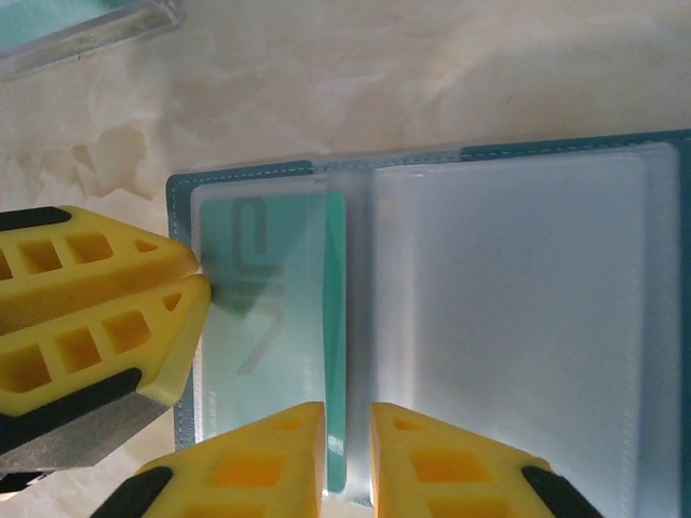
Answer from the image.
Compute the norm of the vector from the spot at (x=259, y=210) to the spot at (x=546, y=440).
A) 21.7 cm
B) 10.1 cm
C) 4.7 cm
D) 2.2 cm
B
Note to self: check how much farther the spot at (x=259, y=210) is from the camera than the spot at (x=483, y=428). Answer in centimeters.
2.3 cm
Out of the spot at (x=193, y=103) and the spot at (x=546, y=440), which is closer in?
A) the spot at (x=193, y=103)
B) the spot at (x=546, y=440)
B
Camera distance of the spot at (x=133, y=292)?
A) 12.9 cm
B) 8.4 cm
A
